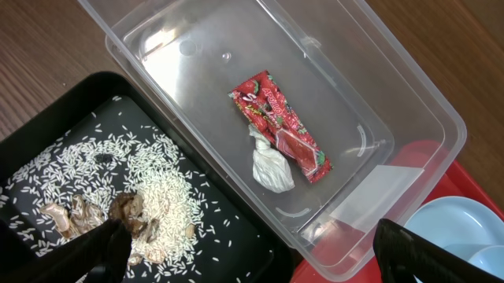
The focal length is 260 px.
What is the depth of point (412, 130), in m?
0.278
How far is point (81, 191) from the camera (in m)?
0.253
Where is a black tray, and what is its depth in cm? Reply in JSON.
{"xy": [257, 255], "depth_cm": 27.7}
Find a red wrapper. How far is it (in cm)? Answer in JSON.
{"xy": [257, 97], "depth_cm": 28.0}
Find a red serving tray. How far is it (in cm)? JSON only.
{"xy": [457, 184], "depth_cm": 32.7}
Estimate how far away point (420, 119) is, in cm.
25.5
